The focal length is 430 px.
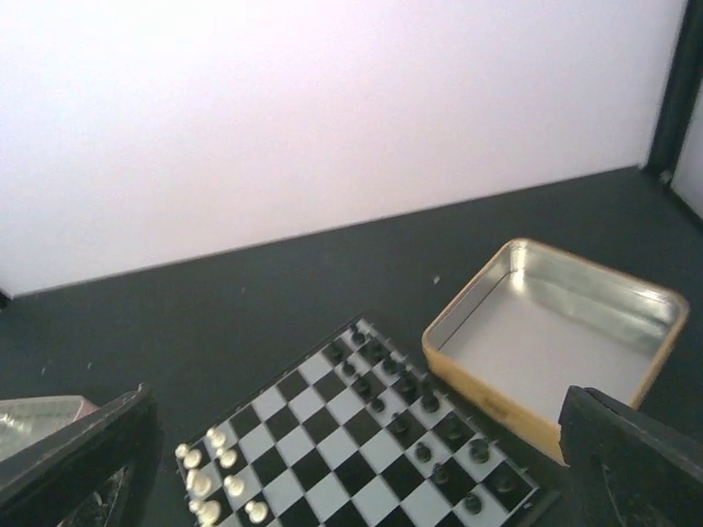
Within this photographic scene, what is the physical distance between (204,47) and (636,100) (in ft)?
1.889

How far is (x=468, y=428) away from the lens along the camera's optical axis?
0.399 m

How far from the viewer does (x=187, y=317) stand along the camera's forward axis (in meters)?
0.644

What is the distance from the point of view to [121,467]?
0.268 feet

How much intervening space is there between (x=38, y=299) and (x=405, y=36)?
79.0cm

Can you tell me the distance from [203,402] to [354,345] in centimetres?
20.0

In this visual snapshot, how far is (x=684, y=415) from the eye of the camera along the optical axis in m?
0.376

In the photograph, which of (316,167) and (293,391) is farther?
(316,167)

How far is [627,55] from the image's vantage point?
0.537 meters

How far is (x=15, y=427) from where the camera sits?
0.575m

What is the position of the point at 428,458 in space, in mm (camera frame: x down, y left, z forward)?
(175, -74, 387)

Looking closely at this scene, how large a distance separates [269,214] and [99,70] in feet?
1.004

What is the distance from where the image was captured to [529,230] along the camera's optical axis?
58.1 centimetres

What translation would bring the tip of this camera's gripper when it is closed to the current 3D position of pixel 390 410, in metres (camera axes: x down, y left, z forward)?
(0.114, -0.041, 0.338)

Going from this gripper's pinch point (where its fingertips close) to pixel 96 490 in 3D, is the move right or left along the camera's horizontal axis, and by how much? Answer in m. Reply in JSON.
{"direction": "left", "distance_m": 0.048}

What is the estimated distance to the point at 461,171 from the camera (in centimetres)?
65.9

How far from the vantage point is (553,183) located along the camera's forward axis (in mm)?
636

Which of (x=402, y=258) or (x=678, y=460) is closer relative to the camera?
(x=678, y=460)

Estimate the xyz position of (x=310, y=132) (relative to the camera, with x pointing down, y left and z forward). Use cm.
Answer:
(-19.0, 5.3, 61.5)

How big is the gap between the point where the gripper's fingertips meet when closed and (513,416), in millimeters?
338

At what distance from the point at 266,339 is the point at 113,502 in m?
0.494

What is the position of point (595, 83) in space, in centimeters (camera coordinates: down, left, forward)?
(-24.0, -33.0, 56.3)

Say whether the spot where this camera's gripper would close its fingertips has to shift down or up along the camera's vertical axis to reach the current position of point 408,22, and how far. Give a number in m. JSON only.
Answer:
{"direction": "up", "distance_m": 0.325}

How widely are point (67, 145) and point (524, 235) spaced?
67.0 centimetres

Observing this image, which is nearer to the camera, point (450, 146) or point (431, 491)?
point (431, 491)

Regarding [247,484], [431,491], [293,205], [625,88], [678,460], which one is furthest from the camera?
[293,205]

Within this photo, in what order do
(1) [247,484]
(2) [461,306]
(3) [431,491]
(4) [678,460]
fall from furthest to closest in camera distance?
(2) [461,306], (1) [247,484], (3) [431,491], (4) [678,460]
